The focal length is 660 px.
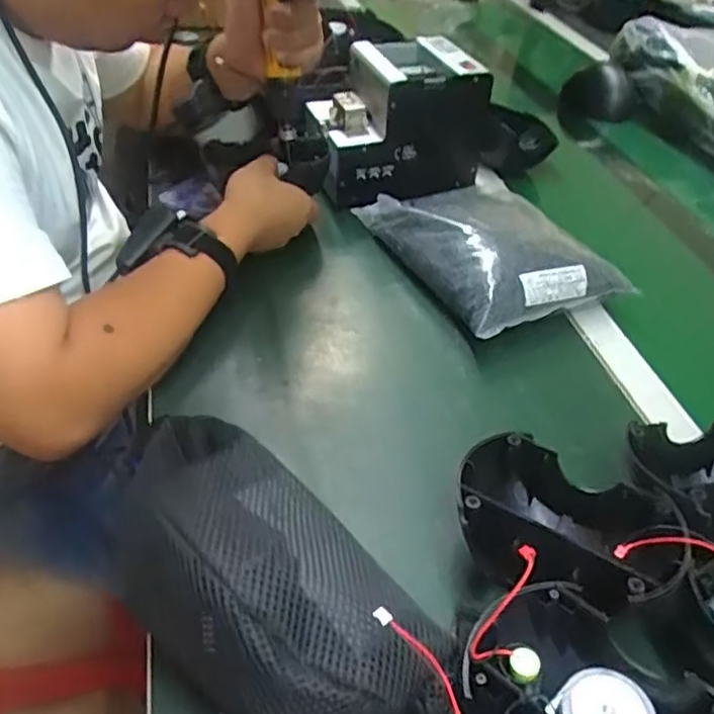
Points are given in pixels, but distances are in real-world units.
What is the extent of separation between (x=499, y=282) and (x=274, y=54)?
0.30 metres

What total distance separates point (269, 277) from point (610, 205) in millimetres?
950

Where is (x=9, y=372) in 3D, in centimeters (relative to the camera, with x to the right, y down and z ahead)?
(-23.8, 1.1, 45.3)

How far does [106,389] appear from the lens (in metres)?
0.49

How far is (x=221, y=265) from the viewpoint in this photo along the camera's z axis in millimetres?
593

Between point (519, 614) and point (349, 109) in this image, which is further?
point (349, 109)

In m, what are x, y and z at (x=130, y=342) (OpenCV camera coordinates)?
(-0.169, -0.011, 0.493)

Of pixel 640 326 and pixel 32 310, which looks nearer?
pixel 32 310

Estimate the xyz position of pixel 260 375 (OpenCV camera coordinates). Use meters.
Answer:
(-0.080, 0.015, 0.546)

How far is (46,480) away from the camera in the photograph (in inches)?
25.81

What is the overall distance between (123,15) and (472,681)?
0.52m

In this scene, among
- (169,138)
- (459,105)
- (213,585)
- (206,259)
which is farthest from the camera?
(169,138)

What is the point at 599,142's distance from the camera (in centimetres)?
109.9

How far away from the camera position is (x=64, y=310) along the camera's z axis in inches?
17.98

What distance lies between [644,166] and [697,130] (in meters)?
0.12

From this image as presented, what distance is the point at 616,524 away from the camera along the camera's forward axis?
0.44m

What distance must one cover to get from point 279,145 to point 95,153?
0.20 meters

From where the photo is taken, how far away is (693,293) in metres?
1.35

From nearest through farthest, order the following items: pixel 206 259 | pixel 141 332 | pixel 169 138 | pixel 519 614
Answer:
pixel 519 614, pixel 141 332, pixel 206 259, pixel 169 138

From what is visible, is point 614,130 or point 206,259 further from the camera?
point 614,130

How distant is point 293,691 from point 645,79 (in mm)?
1068

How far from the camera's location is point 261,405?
1.709 ft

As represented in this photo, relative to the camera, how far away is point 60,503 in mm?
660
